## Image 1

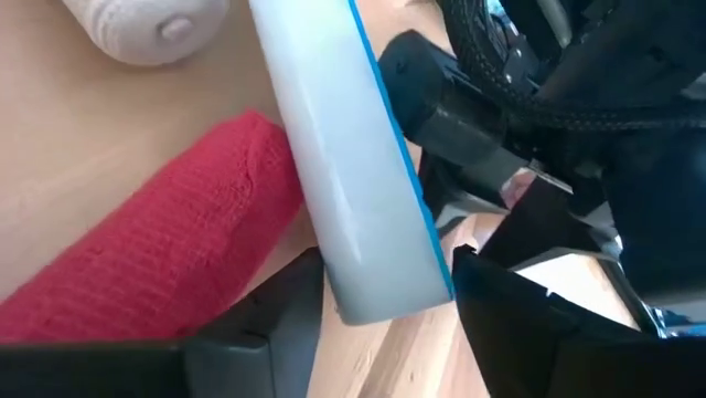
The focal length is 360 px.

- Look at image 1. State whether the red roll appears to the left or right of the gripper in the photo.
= left
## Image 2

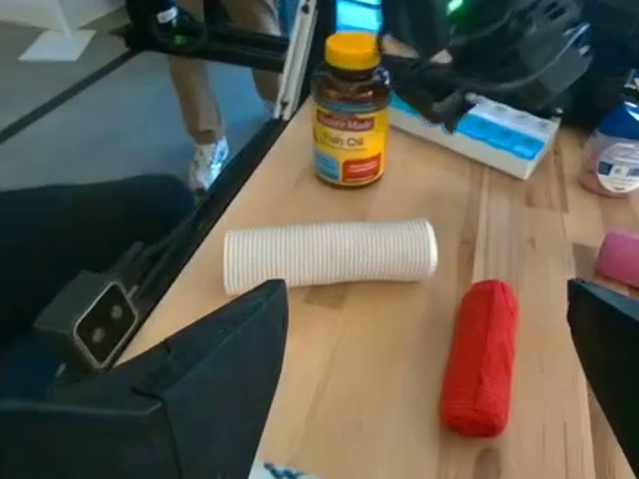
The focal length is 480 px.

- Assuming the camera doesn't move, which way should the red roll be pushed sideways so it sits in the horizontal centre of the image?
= left
